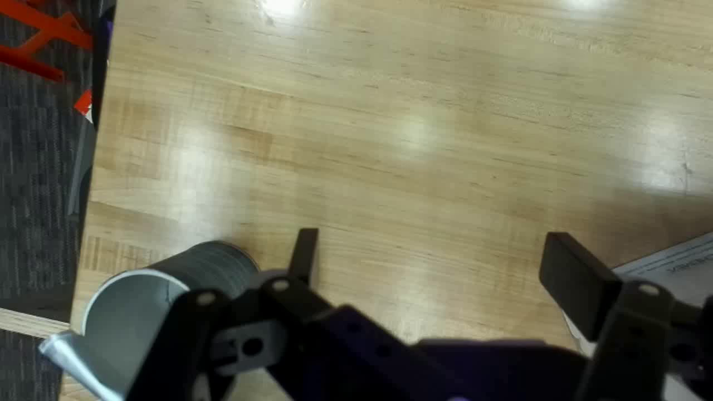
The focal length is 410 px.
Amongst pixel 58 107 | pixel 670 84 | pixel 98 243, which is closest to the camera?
pixel 670 84

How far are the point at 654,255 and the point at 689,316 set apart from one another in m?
0.193

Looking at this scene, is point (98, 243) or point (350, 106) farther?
point (98, 243)

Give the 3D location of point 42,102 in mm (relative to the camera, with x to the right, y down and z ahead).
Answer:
(-987, -307, 1282)

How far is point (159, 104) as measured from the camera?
0.990 feet

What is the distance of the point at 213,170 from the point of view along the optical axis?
0.989ft

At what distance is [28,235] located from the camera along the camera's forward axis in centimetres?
131.3

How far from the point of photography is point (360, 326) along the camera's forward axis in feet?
0.296

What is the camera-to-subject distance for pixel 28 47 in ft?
4.031

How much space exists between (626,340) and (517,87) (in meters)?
0.221

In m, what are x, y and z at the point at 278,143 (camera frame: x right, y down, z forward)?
(-0.057, -0.041, 0.295)

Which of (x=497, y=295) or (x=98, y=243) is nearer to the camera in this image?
(x=497, y=295)

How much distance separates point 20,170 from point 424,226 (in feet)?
4.944

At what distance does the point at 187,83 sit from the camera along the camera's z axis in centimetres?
29.8

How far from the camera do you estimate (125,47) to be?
0.300 meters

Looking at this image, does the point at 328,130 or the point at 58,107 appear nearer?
the point at 328,130

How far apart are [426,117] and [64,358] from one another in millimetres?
260

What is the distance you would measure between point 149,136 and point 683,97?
0.368 meters

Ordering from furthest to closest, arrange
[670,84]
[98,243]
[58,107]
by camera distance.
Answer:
1. [58,107]
2. [98,243]
3. [670,84]

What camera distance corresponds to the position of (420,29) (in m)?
0.278

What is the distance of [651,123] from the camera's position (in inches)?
10.53

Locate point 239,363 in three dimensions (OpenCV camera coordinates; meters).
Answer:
(-0.032, 0.044, 0.111)

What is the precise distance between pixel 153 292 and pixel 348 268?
0.436 feet
